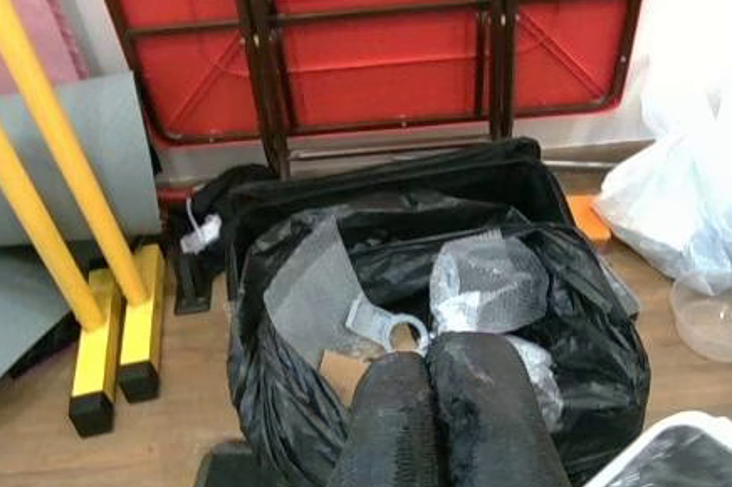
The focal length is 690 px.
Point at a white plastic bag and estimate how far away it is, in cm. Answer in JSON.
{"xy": [674, 200], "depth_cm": 116.1}
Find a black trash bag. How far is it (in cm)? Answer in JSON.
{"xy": [292, 418], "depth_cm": 77.5}
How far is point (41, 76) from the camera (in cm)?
89.0
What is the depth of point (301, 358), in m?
0.82
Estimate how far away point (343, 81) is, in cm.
117.9
